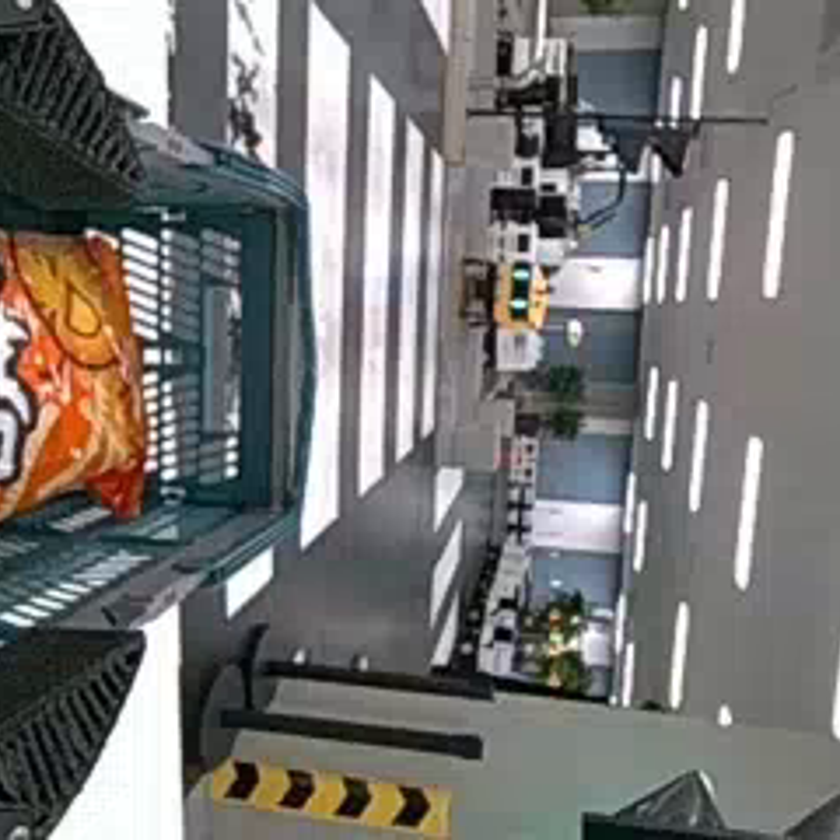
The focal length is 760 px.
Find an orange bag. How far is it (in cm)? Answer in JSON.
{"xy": [19, 383], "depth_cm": 33.4}
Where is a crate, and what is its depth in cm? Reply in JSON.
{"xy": [64, 568], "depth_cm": 34.4}
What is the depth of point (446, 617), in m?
8.181
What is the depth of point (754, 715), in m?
5.612
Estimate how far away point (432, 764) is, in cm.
260.5
